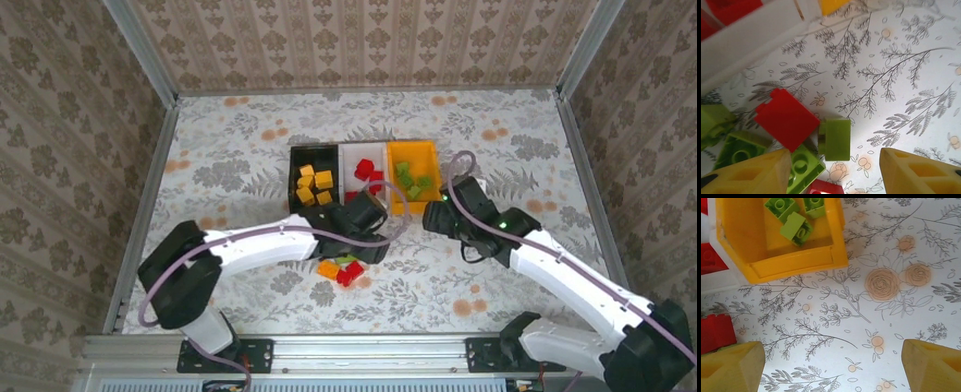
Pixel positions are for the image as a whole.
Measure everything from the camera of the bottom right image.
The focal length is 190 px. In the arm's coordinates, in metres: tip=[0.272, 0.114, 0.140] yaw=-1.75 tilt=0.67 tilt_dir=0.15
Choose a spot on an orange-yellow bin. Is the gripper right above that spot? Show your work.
Orange-yellow bin: at (796, 267)
Spot straight below the gripper: (859, 328)
Gap right in the image ≈ -0.061 m
Gap up in the image ≈ 0.069 m
Image right, in the arm's axes = (cos(yaw), sin(yaw)) = (cos(-1.75), sin(-1.75)) = (-0.178, -0.984)
Image up, in the arm's axes = (-sin(yaw), cos(yaw)) = (0.984, -0.178)
Move = gap right * image right + gap up * image up = -0.061 * (-0.178, -0.984) + 0.069 * (0.984, -0.178) = (0.079, 0.048) m
New position = tip + move = (0.272, 0.114) + (0.079, 0.048) = (0.351, 0.162) m
Length of the move = sqrt(0.079^2 + 0.048^2) = 0.092 m
Lined up (within 0.02 m)? 0.092 >= 0.02, so no
